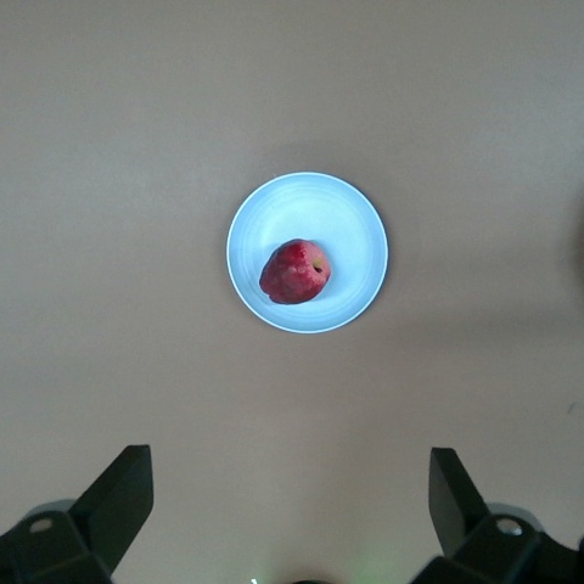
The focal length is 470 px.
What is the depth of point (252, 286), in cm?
60.3
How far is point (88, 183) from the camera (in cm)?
59.6
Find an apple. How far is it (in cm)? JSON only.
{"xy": [296, 273], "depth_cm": 54.4}
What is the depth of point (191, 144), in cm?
58.5
